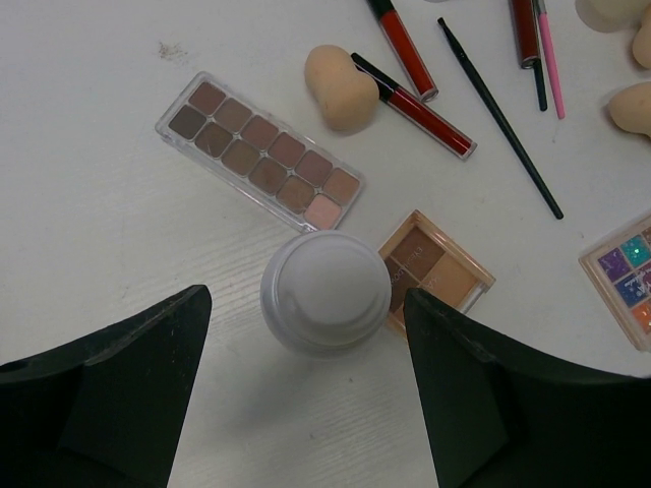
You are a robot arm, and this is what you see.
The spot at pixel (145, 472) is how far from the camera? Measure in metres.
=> Approx. 0.097 metres
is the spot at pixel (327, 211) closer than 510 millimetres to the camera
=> Yes
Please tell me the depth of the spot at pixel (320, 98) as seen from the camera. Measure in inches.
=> Approx. 9.6 inches
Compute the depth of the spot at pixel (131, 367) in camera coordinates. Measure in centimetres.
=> Approx. 9.0 centimetres
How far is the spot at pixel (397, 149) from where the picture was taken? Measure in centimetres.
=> Approx. 26.4 centimetres
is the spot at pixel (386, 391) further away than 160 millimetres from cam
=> Yes
